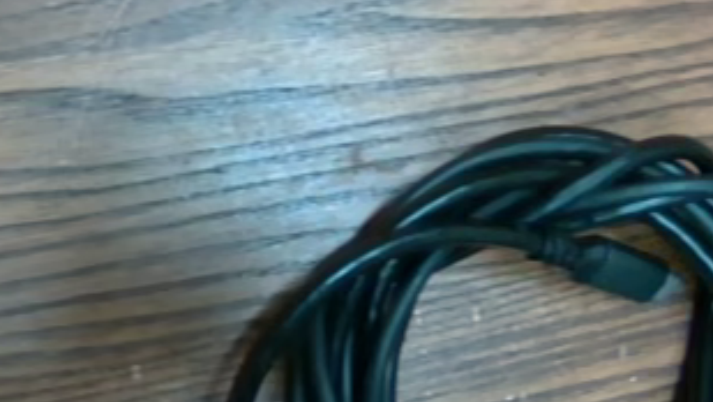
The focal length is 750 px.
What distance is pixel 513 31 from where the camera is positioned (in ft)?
0.556

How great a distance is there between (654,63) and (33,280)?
5.61 inches

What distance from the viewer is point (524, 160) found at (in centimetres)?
16.3

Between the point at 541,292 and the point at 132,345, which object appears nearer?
the point at 132,345

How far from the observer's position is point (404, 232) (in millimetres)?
150

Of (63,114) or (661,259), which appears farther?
(661,259)

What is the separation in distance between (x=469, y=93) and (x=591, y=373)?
0.221ft

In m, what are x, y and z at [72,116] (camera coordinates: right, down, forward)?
(-0.056, -0.016, 0.147)

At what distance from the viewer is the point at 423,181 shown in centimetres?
16.1

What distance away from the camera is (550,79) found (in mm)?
170

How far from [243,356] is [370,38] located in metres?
0.072

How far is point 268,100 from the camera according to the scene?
0.512ft

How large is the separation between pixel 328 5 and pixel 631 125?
0.073m

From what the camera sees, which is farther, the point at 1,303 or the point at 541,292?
the point at 541,292

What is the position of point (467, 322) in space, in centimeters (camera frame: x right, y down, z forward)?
(2.4, 2.6, 16.1)

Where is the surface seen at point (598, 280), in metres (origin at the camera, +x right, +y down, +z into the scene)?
(0.051, 0.017, 0.161)

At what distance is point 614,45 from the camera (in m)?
0.175

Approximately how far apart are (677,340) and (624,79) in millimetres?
60

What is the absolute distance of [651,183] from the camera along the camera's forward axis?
0.514 ft

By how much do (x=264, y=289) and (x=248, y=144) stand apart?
0.098 feet

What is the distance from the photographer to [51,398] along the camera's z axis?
0.463ft
